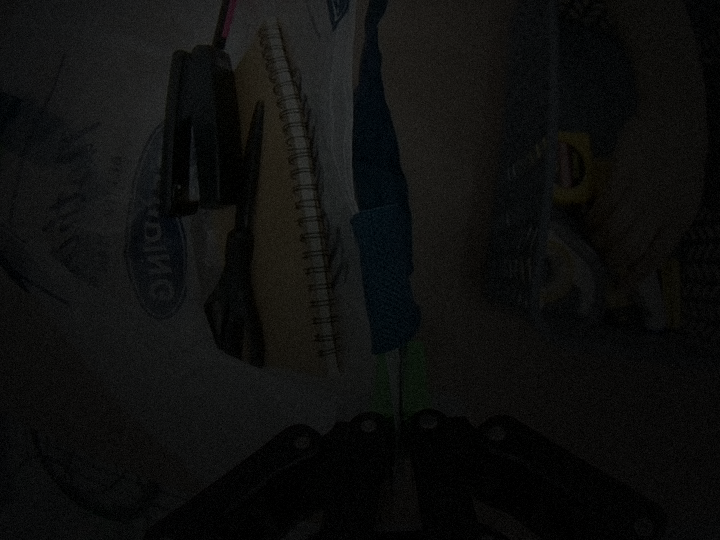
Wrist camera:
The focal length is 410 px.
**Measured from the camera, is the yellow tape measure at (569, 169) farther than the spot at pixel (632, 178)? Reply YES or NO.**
YES

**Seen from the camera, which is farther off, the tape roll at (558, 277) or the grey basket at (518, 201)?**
The tape roll

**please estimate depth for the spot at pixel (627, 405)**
About 32.5 cm

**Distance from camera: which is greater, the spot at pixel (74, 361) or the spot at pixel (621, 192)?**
The spot at pixel (74, 361)

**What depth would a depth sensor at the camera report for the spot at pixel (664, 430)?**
About 32.6 cm

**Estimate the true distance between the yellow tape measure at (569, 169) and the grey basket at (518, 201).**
About 9.3 cm

